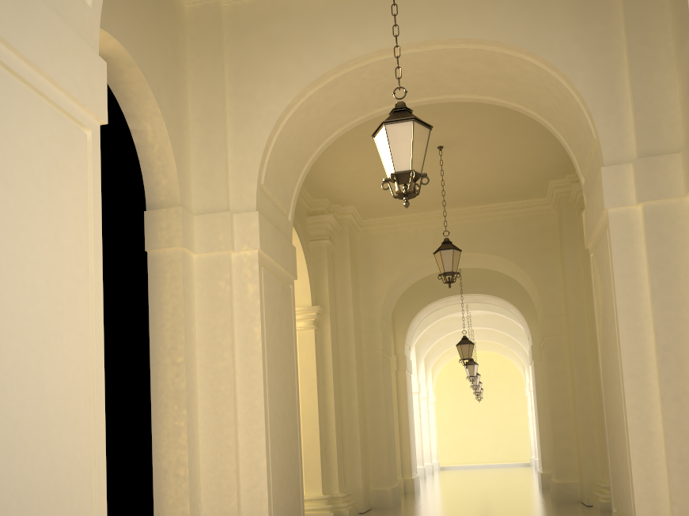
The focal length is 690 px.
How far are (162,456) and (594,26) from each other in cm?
616

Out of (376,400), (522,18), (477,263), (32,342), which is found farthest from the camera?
(477,263)

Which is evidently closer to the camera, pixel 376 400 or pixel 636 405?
pixel 636 405

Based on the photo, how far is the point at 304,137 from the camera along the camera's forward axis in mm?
8739

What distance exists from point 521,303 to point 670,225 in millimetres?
13252

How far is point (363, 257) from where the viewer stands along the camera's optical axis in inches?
643

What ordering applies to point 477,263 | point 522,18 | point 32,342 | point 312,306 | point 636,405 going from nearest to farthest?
point 32,342 < point 636,405 < point 522,18 < point 312,306 < point 477,263

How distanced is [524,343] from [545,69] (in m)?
21.9

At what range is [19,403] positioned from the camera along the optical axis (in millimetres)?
3456

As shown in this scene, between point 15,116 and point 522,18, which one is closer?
point 15,116

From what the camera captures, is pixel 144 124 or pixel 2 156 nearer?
pixel 2 156

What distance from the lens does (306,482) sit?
13.2 m

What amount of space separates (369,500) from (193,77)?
9.91 m

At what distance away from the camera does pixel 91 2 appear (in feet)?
15.8

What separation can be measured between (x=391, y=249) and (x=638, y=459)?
33.7ft

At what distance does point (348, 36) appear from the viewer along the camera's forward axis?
8.05 metres

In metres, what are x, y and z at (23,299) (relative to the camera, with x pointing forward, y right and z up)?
(3.64, -1.68, -0.22)

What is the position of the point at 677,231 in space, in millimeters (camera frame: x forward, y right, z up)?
(6681, 3134, 234)

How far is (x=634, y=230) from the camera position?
6866mm

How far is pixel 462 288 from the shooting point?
66.3 ft

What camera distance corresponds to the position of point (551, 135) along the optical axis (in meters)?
12.6

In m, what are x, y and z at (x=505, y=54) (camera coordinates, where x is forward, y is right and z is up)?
(7.84, 1.70, 2.12)

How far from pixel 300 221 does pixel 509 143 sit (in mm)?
4228
